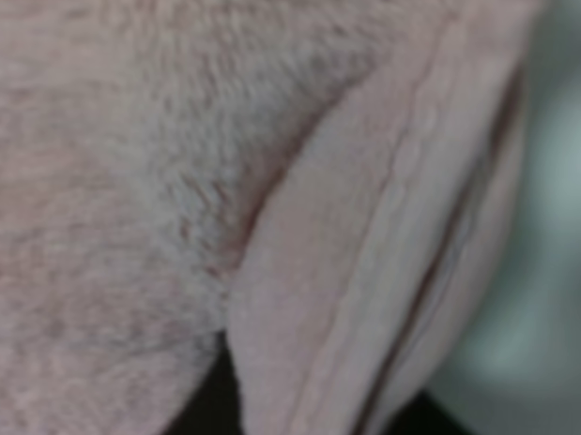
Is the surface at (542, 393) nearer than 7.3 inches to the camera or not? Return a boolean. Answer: true
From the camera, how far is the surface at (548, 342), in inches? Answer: About 4.0 inches.
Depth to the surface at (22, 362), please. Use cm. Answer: 9.1 centimeters.
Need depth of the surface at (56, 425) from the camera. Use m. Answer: Approximately 0.093 meters.
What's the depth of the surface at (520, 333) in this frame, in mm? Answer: Looks like 105 millimeters.
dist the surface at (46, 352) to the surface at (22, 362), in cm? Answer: approx 0.4 centimeters
